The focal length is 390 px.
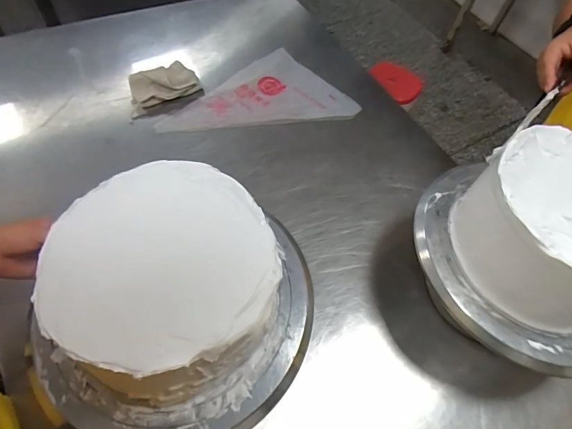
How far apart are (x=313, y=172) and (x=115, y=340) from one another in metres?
0.477

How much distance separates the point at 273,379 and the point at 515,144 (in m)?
0.370

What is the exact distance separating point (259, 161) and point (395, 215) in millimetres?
261

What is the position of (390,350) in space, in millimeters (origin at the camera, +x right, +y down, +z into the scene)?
(152, 196, 566)

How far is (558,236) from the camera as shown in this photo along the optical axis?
380 millimetres

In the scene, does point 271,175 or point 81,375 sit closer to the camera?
point 81,375

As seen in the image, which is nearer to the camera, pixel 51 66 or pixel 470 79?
pixel 51 66

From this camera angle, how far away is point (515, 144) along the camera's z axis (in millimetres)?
433

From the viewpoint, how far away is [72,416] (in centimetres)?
36.9

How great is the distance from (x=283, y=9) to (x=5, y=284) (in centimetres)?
87.0

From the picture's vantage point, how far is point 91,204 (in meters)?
0.362

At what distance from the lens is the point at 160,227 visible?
1.181 ft

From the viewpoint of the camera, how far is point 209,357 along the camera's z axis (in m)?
0.306

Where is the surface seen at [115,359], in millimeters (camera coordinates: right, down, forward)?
(-126, 107, 294)

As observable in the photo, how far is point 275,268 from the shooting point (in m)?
0.345

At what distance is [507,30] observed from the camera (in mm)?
2246

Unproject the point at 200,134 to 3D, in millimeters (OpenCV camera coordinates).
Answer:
(-159, -150, 717)

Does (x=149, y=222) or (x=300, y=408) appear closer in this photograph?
(x=149, y=222)

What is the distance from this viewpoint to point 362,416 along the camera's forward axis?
0.517 m

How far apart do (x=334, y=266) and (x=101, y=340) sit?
38.4cm

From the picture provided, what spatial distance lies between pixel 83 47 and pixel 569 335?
3.214 feet

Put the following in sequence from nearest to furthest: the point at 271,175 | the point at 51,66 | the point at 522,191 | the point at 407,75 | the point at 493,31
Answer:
the point at 522,191 < the point at 271,175 < the point at 51,66 < the point at 407,75 < the point at 493,31

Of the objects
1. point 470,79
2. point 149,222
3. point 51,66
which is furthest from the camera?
point 470,79
